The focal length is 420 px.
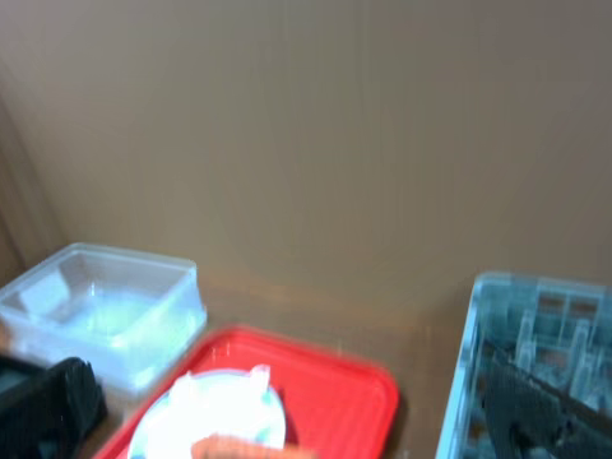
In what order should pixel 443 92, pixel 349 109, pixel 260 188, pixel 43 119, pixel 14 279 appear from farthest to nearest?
pixel 14 279, pixel 43 119, pixel 260 188, pixel 349 109, pixel 443 92

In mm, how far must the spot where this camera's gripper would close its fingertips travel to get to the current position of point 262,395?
446

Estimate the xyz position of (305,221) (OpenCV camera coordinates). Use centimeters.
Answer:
(-0.2, -1.3, 63.5)

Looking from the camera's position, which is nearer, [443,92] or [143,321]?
[443,92]

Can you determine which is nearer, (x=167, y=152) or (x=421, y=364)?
(x=421, y=364)

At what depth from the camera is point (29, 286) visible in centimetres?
69.3

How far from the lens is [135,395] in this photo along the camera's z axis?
0.56 metres

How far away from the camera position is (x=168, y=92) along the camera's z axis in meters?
0.62

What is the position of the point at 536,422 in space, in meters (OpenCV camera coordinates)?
(0.042, 0.036, 0.078)

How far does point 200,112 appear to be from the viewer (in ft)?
2.02

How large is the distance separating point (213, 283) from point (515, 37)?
0.60 m

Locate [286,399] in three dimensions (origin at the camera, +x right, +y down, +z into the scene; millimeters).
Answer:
(-26, 218, 528)

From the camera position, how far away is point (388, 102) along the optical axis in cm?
48.9

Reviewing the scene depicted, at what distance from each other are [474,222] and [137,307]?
0.58m

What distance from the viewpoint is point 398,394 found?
1.689 ft

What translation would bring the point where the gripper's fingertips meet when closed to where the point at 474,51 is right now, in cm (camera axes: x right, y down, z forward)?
(17.5, -21.5, 33.0)

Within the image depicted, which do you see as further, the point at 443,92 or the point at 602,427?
the point at 443,92

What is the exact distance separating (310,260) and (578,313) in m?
0.36

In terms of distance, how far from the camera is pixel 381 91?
0.48 metres

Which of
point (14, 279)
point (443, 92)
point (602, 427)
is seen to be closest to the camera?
point (602, 427)

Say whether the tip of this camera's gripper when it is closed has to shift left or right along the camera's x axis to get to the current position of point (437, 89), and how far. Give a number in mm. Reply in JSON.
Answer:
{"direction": "right", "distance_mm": 149}

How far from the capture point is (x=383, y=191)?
55.2cm

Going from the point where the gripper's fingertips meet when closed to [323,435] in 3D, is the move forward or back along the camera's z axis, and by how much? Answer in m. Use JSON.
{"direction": "forward", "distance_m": 0.382}

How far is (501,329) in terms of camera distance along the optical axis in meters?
0.55

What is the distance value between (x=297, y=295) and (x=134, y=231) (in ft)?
1.26

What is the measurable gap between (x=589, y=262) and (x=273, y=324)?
0.43m

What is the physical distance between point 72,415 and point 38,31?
2.669 ft
